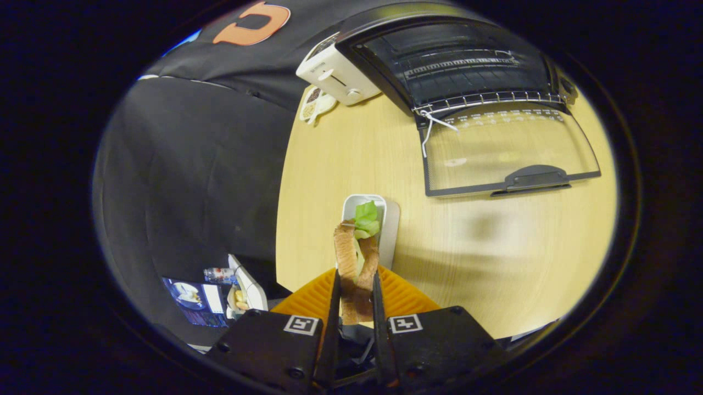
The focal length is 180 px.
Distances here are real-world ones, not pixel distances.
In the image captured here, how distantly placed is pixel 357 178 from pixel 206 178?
0.785 metres

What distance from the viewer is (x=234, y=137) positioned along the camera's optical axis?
694 mm

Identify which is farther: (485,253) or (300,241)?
(300,241)

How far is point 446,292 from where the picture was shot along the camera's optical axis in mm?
197

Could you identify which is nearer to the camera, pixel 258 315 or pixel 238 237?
pixel 258 315

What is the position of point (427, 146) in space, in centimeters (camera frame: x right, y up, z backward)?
(11.6, 10.0, -26.2)

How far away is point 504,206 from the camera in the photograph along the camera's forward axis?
0.584 ft

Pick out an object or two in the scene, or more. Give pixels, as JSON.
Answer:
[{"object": "toaster oven", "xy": [456, 60]}]

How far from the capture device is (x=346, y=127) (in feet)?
1.341

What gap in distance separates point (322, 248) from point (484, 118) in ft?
1.409

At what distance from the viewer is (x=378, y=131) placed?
1.131 ft

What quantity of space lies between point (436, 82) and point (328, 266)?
0.429 meters

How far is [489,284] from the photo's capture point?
161mm

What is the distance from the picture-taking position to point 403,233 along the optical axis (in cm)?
26.6

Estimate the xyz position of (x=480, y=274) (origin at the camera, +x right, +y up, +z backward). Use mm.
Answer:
(171, -117, -176)

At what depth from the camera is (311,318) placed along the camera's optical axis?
0.212 ft

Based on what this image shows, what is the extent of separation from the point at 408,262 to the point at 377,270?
0.144m

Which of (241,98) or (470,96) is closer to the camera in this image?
(470,96)
